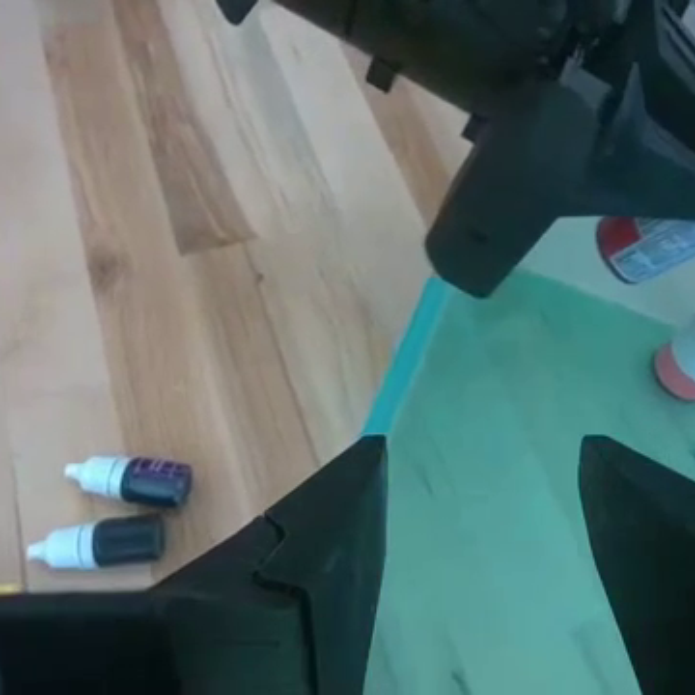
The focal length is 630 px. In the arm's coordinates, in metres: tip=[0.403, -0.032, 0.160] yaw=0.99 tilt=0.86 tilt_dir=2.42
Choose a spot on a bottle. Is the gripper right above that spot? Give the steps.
Bottle: at (684, 230)
Spot straight below the gripper: (381, 587)
Gap right in the image ≈ 0.103 m
Gap up in the image ≈ 0.120 m
Image right, in the arm's axes = (cos(yaw), sin(yaw)) = (cos(0.99), sin(0.99)) = (0.549, 0.836)
Image up, in the arm's axes = (-sin(yaw), cos(yaw)) = (-0.836, 0.549)
Move = gap right * image right + gap up * image up = 0.103 * (0.549, 0.836) + 0.120 * (-0.836, 0.549) = (-0.044, 0.152) m
Target = tip + move = (0.403, -0.032) + (-0.044, 0.152) = (0.359, 0.120) m
Length of the move = sqrt((-0.044)^2 + 0.152^2) = 0.158 m
Lined up (within 0.02 m)? 0.158 >= 0.02, so no
